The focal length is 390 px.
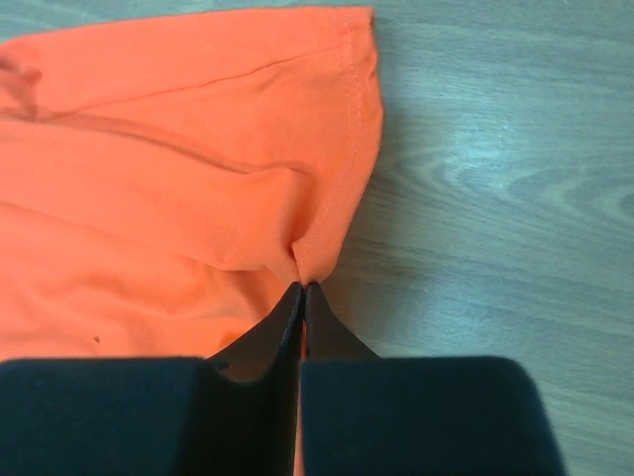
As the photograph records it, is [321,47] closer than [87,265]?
Yes

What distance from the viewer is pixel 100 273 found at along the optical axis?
218 mm

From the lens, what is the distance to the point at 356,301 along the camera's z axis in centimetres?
19.9

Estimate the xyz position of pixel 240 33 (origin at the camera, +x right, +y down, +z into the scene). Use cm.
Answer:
(-3.6, -9.4, 17.7)

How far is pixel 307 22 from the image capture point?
16.8 cm

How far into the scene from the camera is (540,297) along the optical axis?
0.587 ft

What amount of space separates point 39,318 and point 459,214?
249mm

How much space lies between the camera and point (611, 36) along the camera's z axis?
6.02 inches

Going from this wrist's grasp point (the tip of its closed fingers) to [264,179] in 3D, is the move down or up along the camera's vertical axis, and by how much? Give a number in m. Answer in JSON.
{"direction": "up", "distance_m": 0.047}

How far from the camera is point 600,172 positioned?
0.163 m

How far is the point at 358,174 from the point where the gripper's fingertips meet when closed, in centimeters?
6.0

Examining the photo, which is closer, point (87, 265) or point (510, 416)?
point (510, 416)

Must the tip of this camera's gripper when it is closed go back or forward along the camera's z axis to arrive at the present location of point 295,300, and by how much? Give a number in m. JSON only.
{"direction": "back", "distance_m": 0.021}

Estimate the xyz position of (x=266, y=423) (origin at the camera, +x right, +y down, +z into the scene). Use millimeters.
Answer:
(-10, 34, 72)

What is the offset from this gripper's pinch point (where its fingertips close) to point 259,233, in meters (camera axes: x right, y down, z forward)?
(-0.023, -0.023, 0.036)

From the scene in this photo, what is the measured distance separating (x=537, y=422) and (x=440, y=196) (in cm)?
15.8

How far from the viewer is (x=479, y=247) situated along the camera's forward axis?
0.180 metres

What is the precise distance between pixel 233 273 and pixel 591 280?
16.7cm

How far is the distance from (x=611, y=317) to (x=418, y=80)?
5.38 inches

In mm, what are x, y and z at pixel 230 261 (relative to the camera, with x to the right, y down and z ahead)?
(-44, 10, 193)

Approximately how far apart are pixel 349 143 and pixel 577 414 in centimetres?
16.7

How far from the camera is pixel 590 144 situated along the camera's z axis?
0.162 meters

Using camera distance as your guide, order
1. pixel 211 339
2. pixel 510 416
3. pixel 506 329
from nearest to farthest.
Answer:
1. pixel 510 416
2. pixel 506 329
3. pixel 211 339

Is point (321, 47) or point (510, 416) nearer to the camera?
point (510, 416)

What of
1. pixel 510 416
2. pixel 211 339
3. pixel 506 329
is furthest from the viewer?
pixel 211 339

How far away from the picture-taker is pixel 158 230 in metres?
0.200

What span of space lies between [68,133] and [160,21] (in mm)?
75
